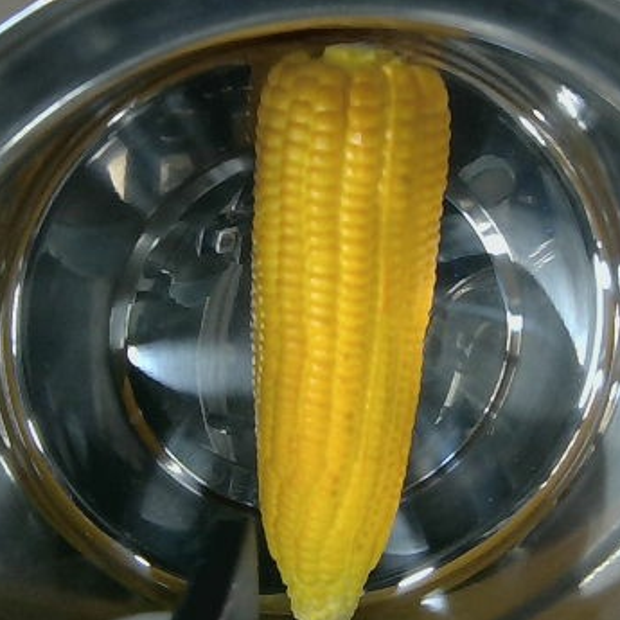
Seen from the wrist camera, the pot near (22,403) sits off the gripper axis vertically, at 0.8 centimeters up.
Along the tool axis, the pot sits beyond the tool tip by 7.2 centimeters.
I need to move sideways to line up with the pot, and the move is 11.0 centimeters to the left.
